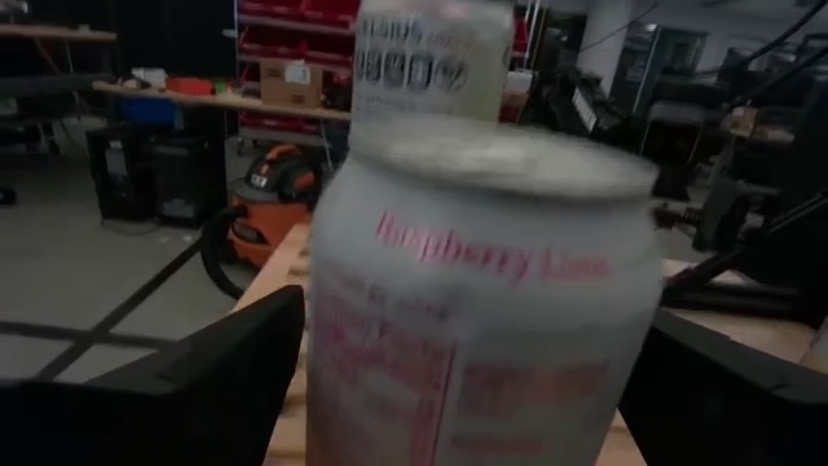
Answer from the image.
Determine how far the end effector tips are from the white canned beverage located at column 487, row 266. 2.2 in.
